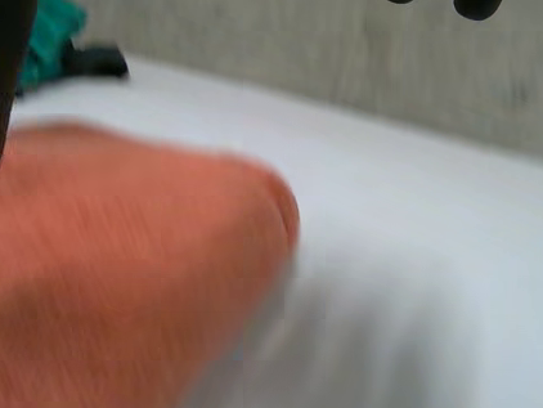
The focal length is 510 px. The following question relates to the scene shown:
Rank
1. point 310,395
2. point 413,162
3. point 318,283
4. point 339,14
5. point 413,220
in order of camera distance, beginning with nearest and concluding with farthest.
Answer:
point 310,395 < point 318,283 < point 413,220 < point 413,162 < point 339,14

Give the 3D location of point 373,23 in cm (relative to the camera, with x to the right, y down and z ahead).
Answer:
(13.0, -23.0, 64.0)

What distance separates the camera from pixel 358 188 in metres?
0.427

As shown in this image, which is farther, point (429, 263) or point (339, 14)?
point (339, 14)

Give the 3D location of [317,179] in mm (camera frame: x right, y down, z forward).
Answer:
(38, -21, 431)

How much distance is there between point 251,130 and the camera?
527 millimetres

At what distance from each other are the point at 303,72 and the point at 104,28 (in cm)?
37.6

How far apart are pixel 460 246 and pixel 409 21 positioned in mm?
367

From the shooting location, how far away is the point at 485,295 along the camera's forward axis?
1.004 feet

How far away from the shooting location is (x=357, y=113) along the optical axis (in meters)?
0.687

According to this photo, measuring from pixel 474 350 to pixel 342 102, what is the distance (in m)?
0.484

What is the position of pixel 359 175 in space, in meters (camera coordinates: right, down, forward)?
(0.077, -0.026, 0.455)

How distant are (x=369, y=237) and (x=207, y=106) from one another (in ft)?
1.048

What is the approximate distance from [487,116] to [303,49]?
0.252m

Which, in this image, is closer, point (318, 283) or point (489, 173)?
point (318, 283)

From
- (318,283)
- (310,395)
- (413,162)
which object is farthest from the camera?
(413,162)

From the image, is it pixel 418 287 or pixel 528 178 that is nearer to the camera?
pixel 418 287

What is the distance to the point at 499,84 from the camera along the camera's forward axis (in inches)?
23.63

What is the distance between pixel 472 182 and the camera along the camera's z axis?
495 millimetres

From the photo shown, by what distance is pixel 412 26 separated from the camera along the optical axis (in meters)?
0.621

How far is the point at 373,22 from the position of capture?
640 mm

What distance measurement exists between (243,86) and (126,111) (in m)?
0.255

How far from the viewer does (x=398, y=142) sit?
0.590 metres
